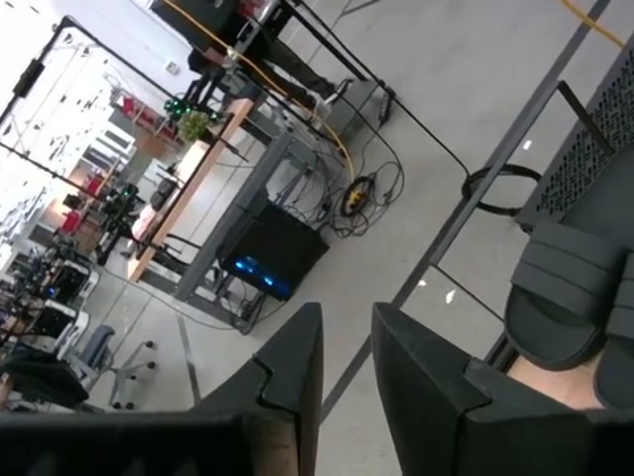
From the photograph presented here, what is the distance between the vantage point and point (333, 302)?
7.620ft

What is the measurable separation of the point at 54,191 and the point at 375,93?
2735 millimetres

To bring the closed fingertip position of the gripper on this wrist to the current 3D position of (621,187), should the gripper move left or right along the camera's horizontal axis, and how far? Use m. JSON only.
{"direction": "right", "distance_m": 0.276}

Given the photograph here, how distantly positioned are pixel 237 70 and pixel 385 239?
4.867 feet

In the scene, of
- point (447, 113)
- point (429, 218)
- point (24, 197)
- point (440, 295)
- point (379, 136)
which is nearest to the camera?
point (440, 295)

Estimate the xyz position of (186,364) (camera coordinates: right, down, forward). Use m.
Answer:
(-1.037, 1.005, 3.356)

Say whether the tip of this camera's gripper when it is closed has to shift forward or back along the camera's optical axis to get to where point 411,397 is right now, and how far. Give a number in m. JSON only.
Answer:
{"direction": "back", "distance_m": 0.034}

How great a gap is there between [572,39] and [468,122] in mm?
567

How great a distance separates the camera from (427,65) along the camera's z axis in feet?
9.556

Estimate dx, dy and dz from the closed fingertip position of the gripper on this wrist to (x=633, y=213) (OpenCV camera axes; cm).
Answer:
(27.1, -4.2, 27.1)

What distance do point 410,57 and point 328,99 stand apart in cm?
70.9

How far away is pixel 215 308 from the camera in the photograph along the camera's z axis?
9.289 feet

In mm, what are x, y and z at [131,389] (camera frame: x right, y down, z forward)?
(-1741, 1420, 3923)

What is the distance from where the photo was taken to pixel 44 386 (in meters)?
3.341

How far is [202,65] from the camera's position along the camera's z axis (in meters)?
2.945

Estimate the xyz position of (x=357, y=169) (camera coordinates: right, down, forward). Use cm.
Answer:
(26.6, -45.1, 286.4)

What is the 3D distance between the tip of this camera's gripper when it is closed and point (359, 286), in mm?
2135

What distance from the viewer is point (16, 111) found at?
2896 millimetres

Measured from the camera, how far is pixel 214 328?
329.0 cm

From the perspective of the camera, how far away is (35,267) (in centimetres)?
371.6

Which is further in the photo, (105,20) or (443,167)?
(105,20)

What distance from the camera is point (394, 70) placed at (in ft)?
10.579

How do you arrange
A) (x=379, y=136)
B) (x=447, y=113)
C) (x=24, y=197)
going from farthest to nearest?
(x=24, y=197)
(x=379, y=136)
(x=447, y=113)

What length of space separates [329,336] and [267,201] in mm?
864

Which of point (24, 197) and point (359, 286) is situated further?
point (24, 197)

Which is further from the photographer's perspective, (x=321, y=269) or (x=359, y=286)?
(x=321, y=269)

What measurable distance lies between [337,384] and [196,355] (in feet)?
5.619
